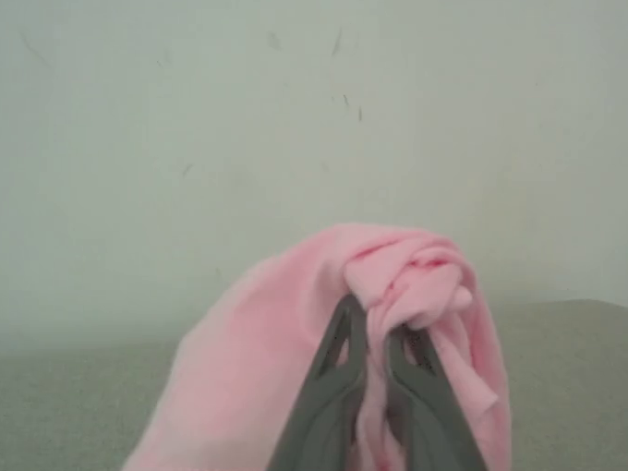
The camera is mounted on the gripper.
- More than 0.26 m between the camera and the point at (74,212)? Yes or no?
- yes
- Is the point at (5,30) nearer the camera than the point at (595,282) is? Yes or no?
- yes
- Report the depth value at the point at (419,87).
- 0.522 m
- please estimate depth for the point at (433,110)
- 0.536 m
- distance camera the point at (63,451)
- 0.304 m
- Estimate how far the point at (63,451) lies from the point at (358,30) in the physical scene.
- 0.444 m
